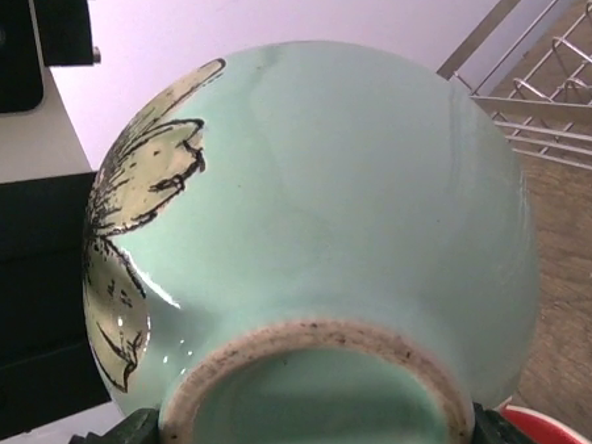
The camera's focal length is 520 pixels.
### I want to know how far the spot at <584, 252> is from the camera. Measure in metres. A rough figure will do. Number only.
0.33

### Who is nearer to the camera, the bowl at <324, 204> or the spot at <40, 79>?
bowl at <324, 204>

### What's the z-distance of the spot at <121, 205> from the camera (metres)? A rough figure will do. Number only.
0.10

